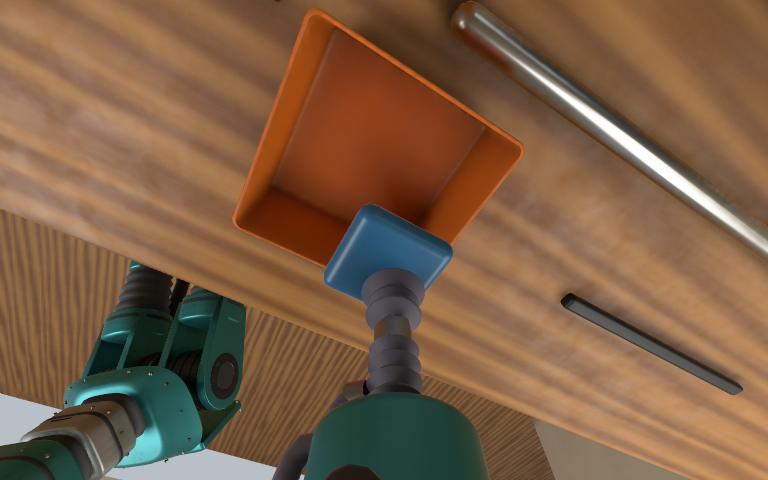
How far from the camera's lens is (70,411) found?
1.509 feet

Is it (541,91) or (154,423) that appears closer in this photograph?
(541,91)

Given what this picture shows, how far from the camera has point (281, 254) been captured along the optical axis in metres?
0.377

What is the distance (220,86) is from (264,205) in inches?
4.58

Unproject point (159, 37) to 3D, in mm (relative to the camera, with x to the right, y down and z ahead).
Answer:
(-191, -173, 267)

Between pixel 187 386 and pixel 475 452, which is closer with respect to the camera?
pixel 475 452

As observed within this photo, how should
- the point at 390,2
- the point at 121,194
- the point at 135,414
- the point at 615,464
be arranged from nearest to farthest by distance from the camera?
the point at 390,2
the point at 121,194
the point at 135,414
the point at 615,464

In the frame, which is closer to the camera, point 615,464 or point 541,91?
point 541,91

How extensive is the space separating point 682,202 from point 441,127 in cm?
26.4

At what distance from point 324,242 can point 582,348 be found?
0.412 metres

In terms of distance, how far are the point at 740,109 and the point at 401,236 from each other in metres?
0.390

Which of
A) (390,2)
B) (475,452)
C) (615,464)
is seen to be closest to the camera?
(475,452)

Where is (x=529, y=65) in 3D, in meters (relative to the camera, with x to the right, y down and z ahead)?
(0.116, -0.139, 0.250)

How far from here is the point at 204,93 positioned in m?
0.289

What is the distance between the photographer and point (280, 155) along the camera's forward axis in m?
0.293

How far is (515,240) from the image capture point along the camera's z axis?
0.364 metres

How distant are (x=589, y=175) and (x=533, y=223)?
0.234 ft

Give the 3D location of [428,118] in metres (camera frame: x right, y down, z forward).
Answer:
(0.040, -0.110, 0.283)

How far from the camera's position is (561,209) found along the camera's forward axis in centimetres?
34.4

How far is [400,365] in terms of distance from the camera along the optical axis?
3.41 inches

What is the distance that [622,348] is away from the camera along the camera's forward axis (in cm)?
45.3

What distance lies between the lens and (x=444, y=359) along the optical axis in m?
0.469

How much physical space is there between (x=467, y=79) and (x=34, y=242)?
6.184 ft
